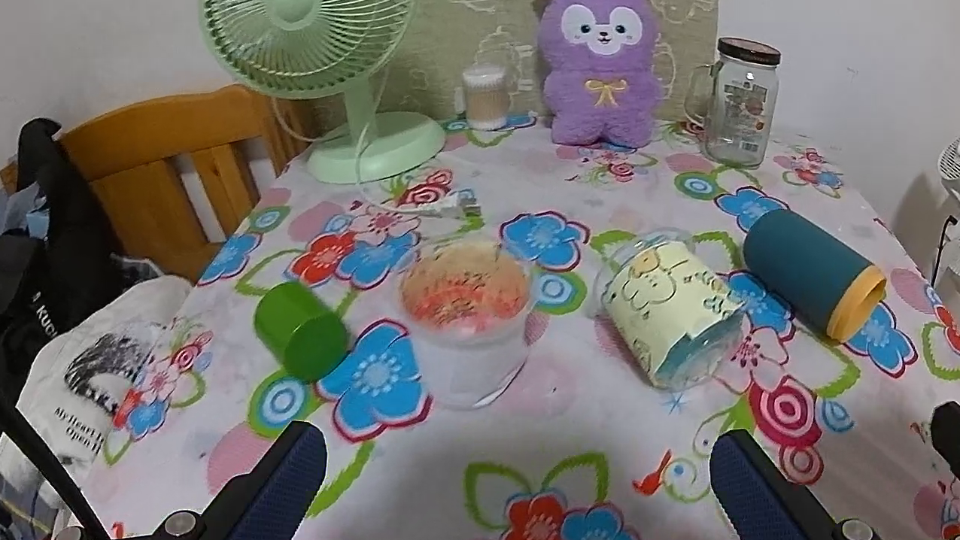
Operator: Any idea how wide the cotton-swab jar seen at 466,293 is? Give it in meters. Leave out the unit.
Robot: 0.060
Operator: the cotton-swab jar seen at 466,293 or the purple plush toy nearer to camera
Robot: cotton-swab jar
Operator: Work out how long the cotton-swab jar seen at 466,293 is. Give it in meters. Leave out the unit.
Robot: 0.096
